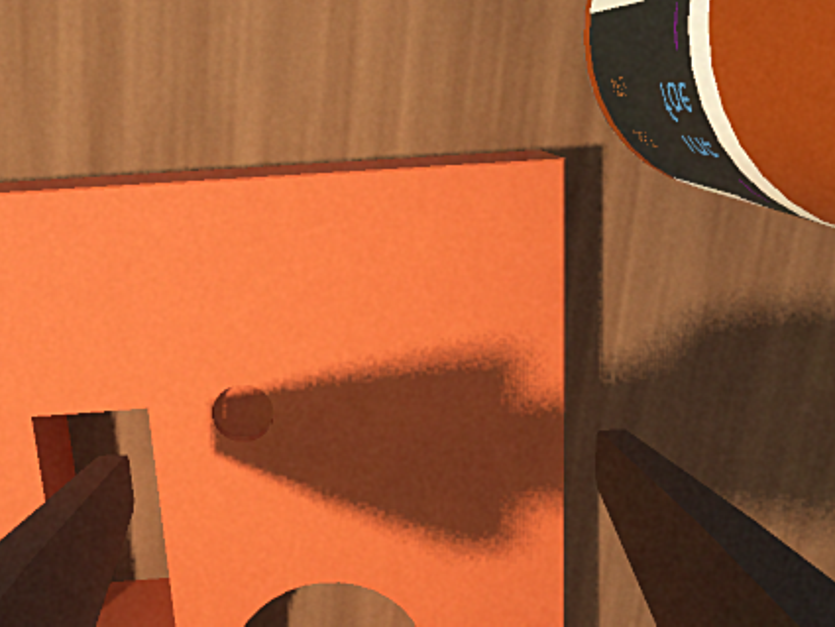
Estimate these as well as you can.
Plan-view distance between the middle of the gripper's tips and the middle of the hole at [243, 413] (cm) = 2.5
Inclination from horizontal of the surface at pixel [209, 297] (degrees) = 0
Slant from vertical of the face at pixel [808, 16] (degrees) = 0
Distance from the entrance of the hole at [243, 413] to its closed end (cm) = 0.3
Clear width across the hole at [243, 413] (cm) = 1.3
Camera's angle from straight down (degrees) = 17
